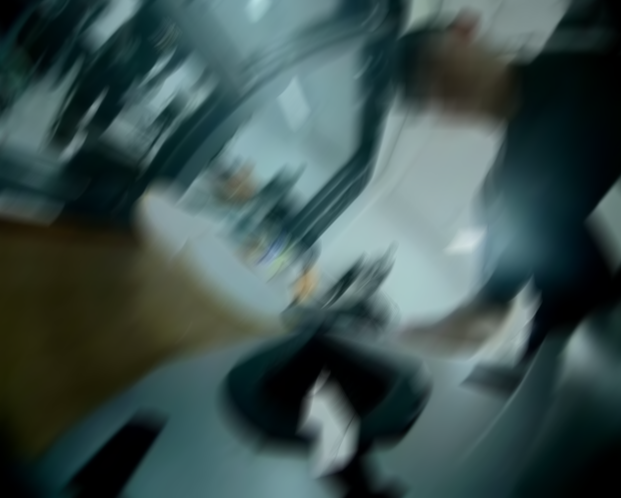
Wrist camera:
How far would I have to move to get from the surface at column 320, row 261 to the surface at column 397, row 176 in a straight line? approximately 7.5 ft
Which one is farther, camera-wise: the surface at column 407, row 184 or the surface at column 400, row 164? the surface at column 407, row 184
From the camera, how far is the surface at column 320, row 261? approximately 11.4 ft
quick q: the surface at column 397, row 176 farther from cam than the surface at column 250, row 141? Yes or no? no
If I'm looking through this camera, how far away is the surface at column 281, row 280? approximately 4.5 ft
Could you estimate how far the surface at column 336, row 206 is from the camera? approximately 9.4 ft
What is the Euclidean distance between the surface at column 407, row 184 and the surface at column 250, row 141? approximately 15.2 ft
